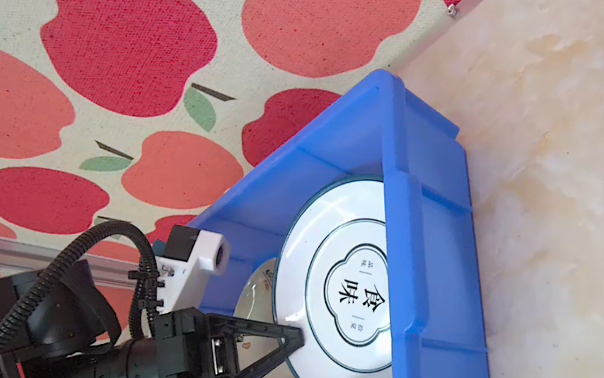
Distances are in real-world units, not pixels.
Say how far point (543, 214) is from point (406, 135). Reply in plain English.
Best guess: 10.4 cm.
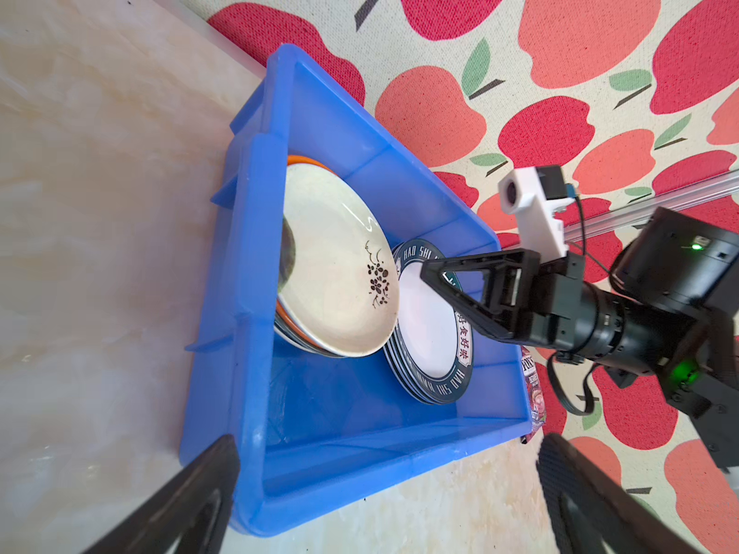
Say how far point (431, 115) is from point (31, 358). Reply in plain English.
Best guess: 43.3 cm.
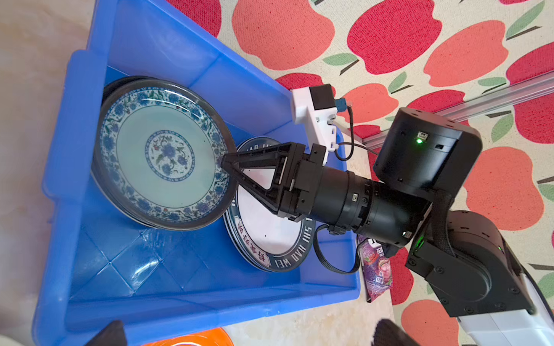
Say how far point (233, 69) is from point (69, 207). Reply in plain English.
Best guess: 20.3 cm.
